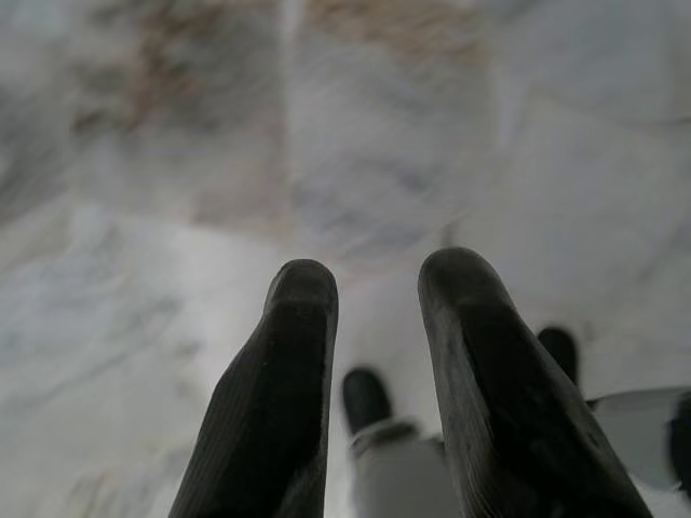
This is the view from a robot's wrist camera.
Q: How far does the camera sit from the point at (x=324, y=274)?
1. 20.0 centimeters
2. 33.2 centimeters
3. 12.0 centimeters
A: 3
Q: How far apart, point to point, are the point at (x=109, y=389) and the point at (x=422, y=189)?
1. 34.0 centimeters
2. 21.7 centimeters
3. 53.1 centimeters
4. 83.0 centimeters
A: 3
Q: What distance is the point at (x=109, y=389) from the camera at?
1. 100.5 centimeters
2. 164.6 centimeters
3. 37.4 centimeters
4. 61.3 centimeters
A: 4
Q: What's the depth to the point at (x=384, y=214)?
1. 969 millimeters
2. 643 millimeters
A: 2
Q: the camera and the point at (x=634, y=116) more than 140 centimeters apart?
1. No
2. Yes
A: 1
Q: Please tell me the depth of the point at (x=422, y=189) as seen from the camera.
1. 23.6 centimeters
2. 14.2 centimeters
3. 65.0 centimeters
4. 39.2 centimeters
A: 3
